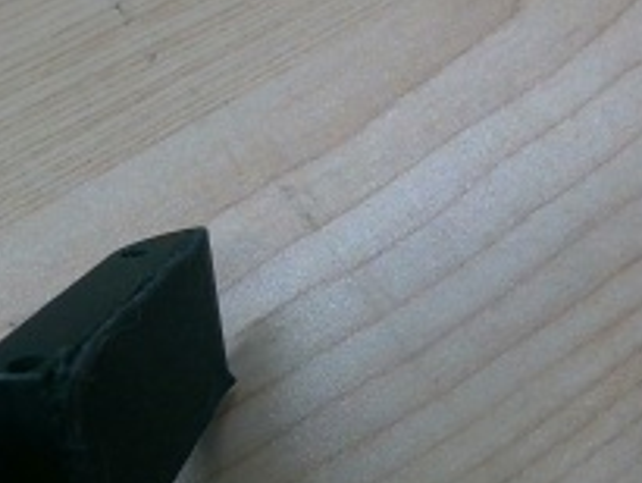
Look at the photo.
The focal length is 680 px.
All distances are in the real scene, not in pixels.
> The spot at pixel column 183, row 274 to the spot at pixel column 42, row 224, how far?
4.7 cm
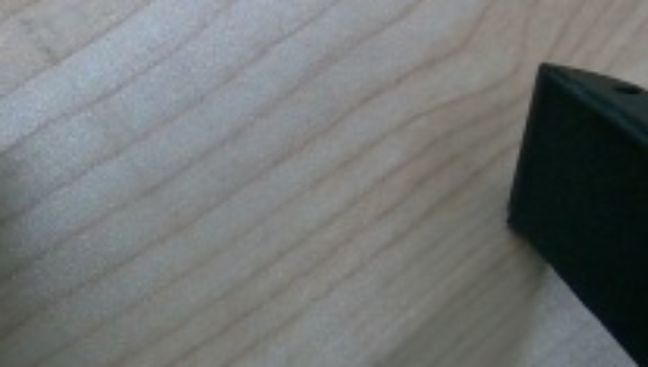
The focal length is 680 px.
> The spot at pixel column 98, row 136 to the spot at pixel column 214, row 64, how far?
2.2 cm
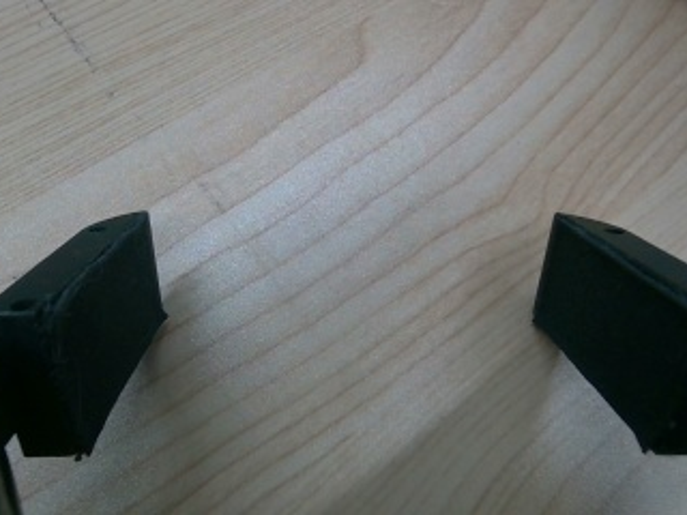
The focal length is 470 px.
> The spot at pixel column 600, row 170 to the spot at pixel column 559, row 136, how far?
1.3 cm
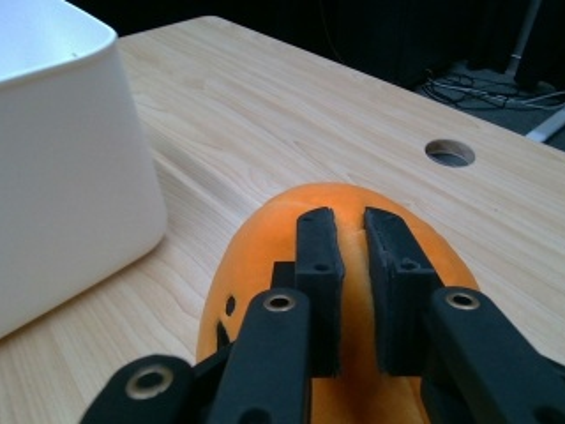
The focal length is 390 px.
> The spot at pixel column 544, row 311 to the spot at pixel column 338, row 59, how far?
170.0 cm
